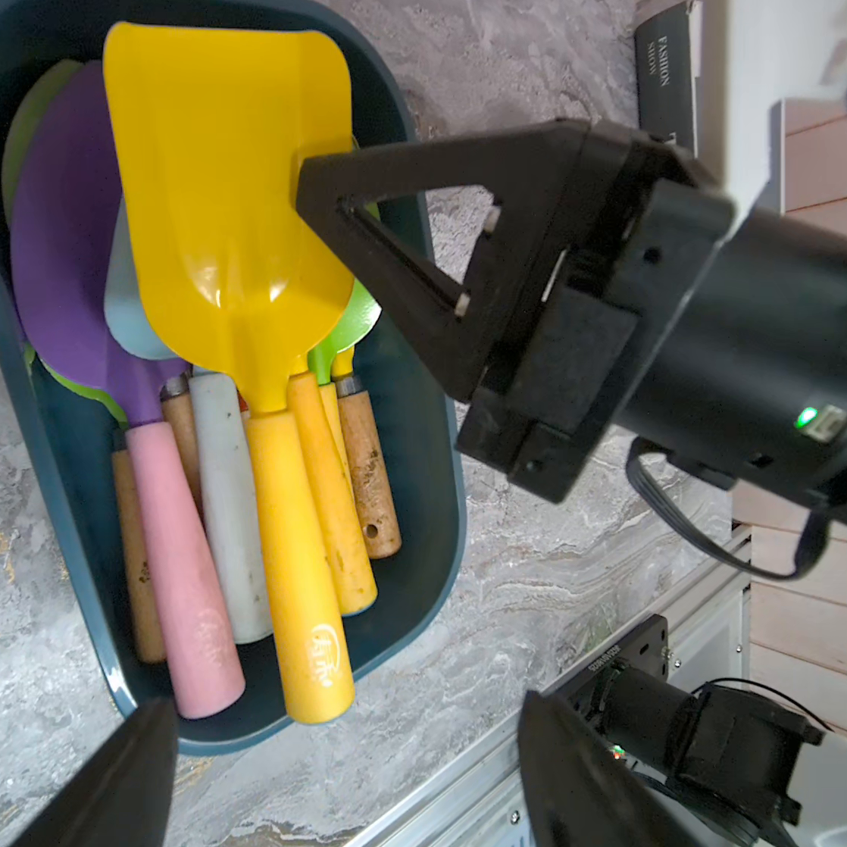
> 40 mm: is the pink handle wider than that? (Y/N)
N
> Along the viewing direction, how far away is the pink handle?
Approximately 182 mm.
